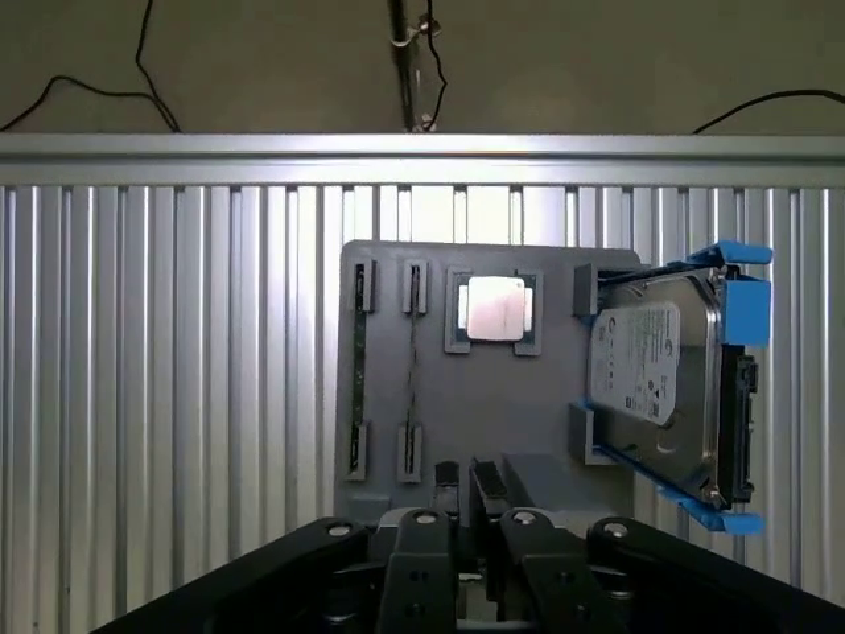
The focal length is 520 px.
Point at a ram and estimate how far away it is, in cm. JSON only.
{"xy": [359, 367], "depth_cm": 35.7}
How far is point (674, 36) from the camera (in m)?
1.236
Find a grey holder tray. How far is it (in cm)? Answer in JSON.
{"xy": [528, 423], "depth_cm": 35.8}
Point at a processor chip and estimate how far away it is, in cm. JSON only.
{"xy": [498, 311], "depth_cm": 34.5}
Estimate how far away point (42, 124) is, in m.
1.213
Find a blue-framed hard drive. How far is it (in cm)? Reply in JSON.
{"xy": [660, 377], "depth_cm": 25.1}
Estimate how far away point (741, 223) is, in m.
0.370
